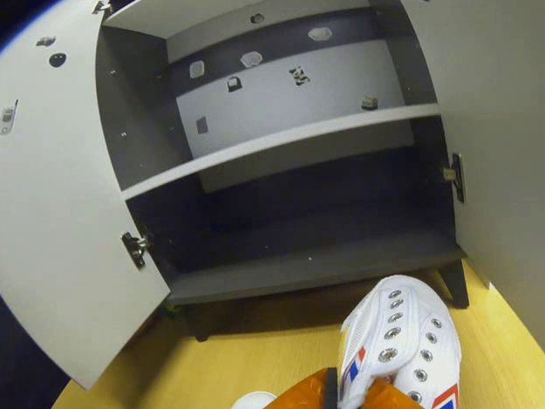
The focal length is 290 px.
* **pixel (456, 50) camera depth:** 16.8 cm
* **pixel (289, 255) or pixel (461, 282) farther away:** pixel (289, 255)
* **range pixel (456, 50) to pixel (419, 379):** 27.8 cm
* **closer to camera (pixel (131, 188) vs pixel (419, 379)):** pixel (419, 379)
* **depth to pixel (234, 337):** 45.1 cm
